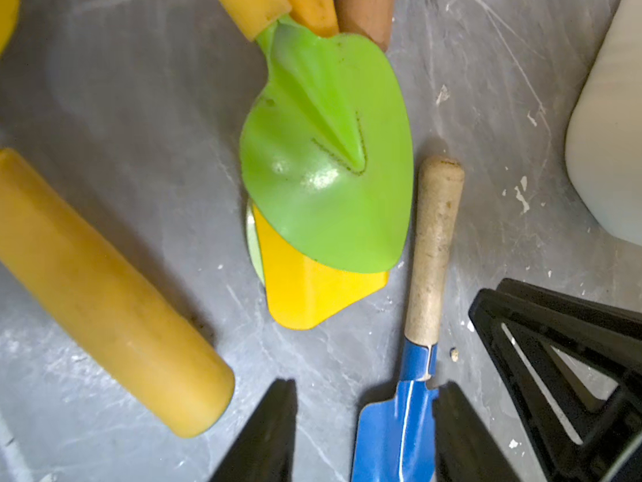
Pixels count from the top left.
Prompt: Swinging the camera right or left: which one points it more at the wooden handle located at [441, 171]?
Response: Right.

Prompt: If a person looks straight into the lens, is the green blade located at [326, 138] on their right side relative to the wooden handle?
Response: Yes.

